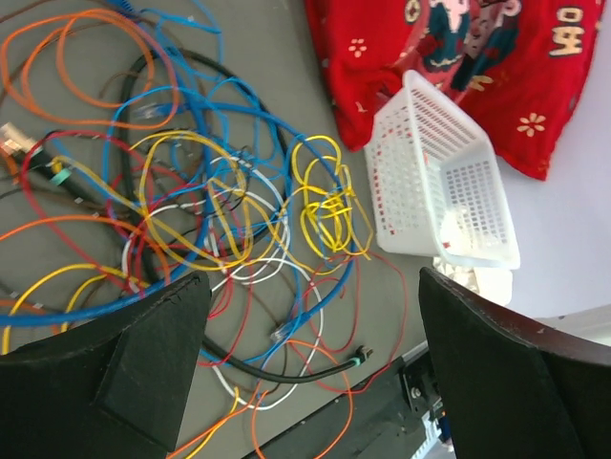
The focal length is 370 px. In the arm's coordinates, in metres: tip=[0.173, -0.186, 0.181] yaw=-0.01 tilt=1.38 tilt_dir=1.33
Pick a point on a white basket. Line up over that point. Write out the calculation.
White basket: at (412, 190)
Going straight down, the gripper lands at: (130, 322)
Error right in the picture ≈ 0.276 m
Error up in the picture ≈ 0.185 m
Picture right, in the arm's axes = (cos(yaw), sin(yaw)) = (cos(-0.01), sin(-0.01)) = (1.000, -0.010)
Picture up, in the arm's axes = (-sin(yaw), cos(yaw)) = (0.010, 1.000)
Move = error right * picture right + error up * picture up = 0.276 * (1.000, -0.010) + 0.185 * (0.010, 1.000) = (0.278, 0.182) m
New position = tip + move = (0.173, -0.186) + (0.278, 0.182) = (0.451, -0.004) m
Distance to move = sqrt(0.278^2 + 0.182^2) = 0.332 m
Lined up before the move (within 0.02 m)? 0.332 >= 0.02, so no
